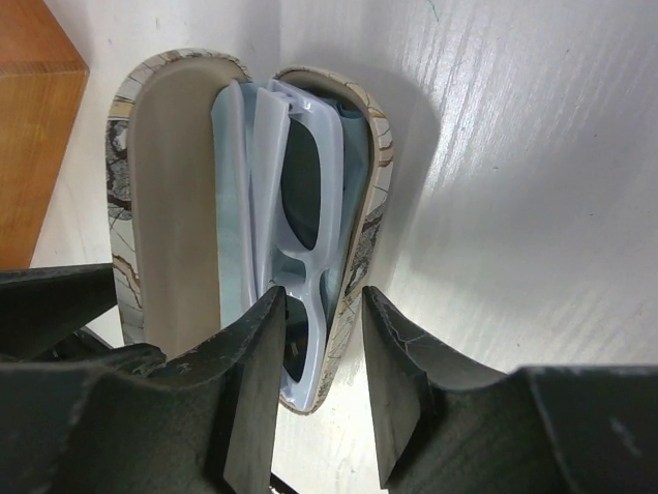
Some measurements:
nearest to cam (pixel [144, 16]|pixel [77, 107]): Pixel [144, 16].
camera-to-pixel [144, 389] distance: 39 mm.
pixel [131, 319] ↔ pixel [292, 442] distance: 166 mm.
